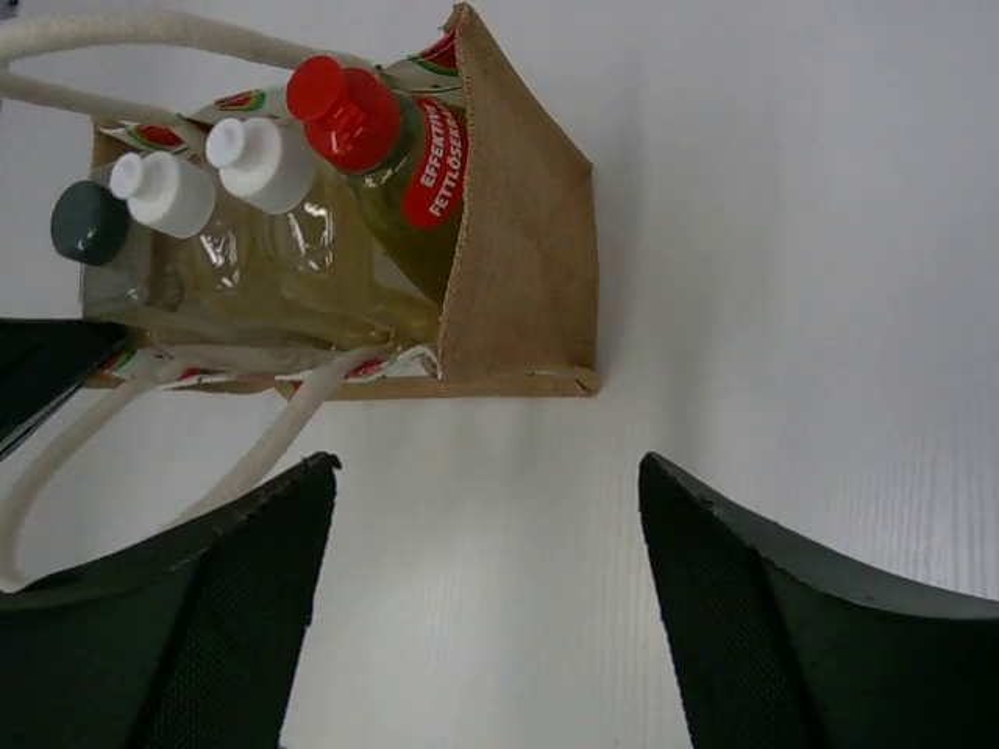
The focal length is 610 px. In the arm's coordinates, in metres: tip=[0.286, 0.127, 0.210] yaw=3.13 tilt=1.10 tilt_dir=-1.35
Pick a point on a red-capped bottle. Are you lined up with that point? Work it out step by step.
Red-capped bottle: at (397, 144)
Spot straight below the gripper: (639, 477)
Gap right in the picture ≈ -0.038 m
Gap up in the picture ≈ 0.102 m
Picture right, in the arm's axes = (cos(yaw), sin(yaw)) = (cos(3.13), sin(3.13)) = (-1.000, 0.012)
Picture up, in the arm's axes = (-sin(yaw), cos(yaw)) = (-0.012, -1.000)
Move = gap right × picture right + gap up × picture up = -0.038 × (-1.000, 0.012) + 0.102 × (-0.012, -1.000) = (0.037, -0.102) m
Target = tip + move = (0.286, 0.127) + (0.037, -0.102) = (0.323, 0.025) m
Distance to move = √(0.037² + (-0.102)²) = 0.109 m
Lined up (within 0.02 m)? 0.109 ≥ 0.02, so no
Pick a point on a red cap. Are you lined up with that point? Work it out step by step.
Red cap: at (348, 110)
Spot straight below the gripper: (639, 477)
Gap right in the picture ≈ -0.041 m
Gap up in the picture ≈ 0.102 m
Picture right, in the arm's axes = (cos(yaw), sin(yaw)) = (cos(3.13), sin(3.13)) = (-1.000, 0.012)
Picture up, in the arm's axes = (-sin(yaw), cos(yaw)) = (-0.012, -1.000)
Move = gap right × picture right + gap up × picture up = -0.041 × (-1.000, 0.012) + 0.102 × (-0.012, -1.000) = (0.040, -0.102) m
Target = tip + move = (0.286, 0.127) + (0.040, -0.102) = (0.326, 0.025) m
Distance to move = √(0.040² + (-0.102)²) = 0.110 m
Lined up (within 0.02 m)? 0.110 ≥ 0.02, so no
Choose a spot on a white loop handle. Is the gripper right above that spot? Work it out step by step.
White loop handle: at (323, 378)
Spot straight below the gripper: (639, 477)
Gap right in the picture ≈ -0.076 m
Gap up in the picture ≈ 0.031 m
Picture right, in the arm's axes = (cos(yaw), sin(yaw)) = (cos(3.13), sin(3.13)) = (-1.000, 0.012)
Picture up, in the arm's axes = (-sin(yaw), cos(yaw)) = (-0.012, -1.000)
Move = gap right × picture right + gap up × picture up = -0.076 × (-1.000, 0.012) + 0.031 × (-0.012, -1.000) = (0.076, -0.032) m
Target = tip + move = (0.286, 0.127) + (0.076, -0.032) = (0.362, 0.095) m
Distance to move = √(0.076² + (-0.032)²) = 0.082 m
Lined up (within 0.02 m)? 0.082 ≥ 0.02, so no
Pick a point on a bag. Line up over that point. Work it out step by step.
Bag: at (519, 323)
Spot straight below the gripper: (639, 477)
Gap right in the picture ≈ -0.029 m
Gap up in the picture ≈ 0.062 m
Picture right, in the arm's axes = (cos(yaw), sin(yaw)) = (cos(3.13), sin(3.13)) = (-1.000, 0.012)
Picture up, in the arm's axes = (-sin(yaw), cos(yaw)) = (-0.012, -1.000)
Move = gap right × picture right + gap up × picture up = -0.029 × (-1.000, 0.012) + 0.062 × (-0.012, -1.000) = (0.028, -0.062) m
Target = tip + move = (0.286, 0.127) + (0.028, -0.062) = (0.314, 0.065) m
Distance to move = √(0.028² + (-0.062)²) = 0.068 m
Already lined up (within 0.02 m)? 0.068 ≥ 0.02, so no
